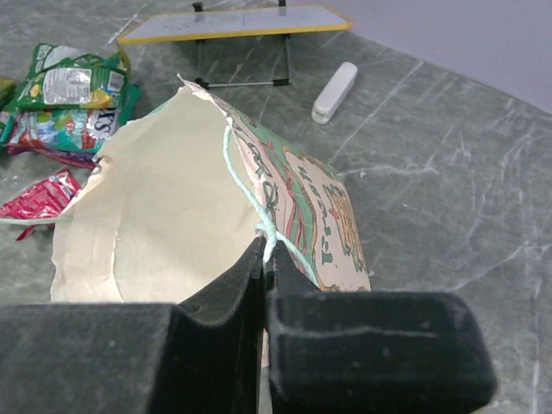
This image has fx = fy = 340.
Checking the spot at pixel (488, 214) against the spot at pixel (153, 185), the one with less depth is the spot at pixel (153, 185).
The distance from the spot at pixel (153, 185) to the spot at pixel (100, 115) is 24.8 centimeters.
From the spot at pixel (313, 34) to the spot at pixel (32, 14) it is 49.9 centimeters.
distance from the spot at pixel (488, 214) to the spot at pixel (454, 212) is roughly 5.2 centimeters
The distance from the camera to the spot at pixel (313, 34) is 60.2 centimeters.
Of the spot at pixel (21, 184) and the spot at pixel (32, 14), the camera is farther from the spot at pixel (32, 14).
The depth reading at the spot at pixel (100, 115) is 46.1 centimeters.
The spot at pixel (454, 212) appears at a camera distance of 49.4 centimeters.
